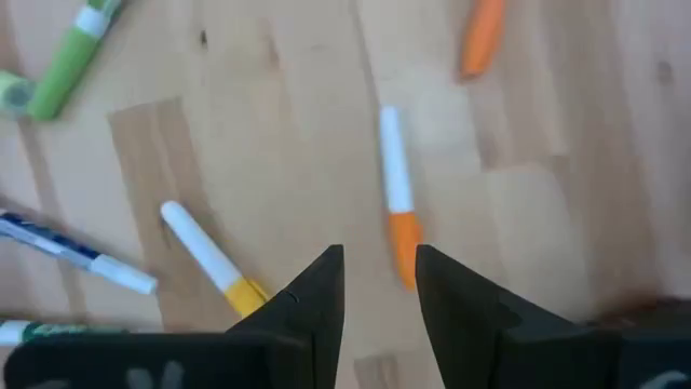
If the camera image were flipped horizontally, on which side of the orange-and-white marker located at (406, 231) would the pale green marker located at (72, 57) appear, right or left? Format: JSON
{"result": "right"}
If you subtract the horizontal image position of the orange-and-white marker located at (406, 231) from that of the pale green marker located at (72, 57), measured from the left edge, is the result positive? Format: JSON
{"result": "no"}
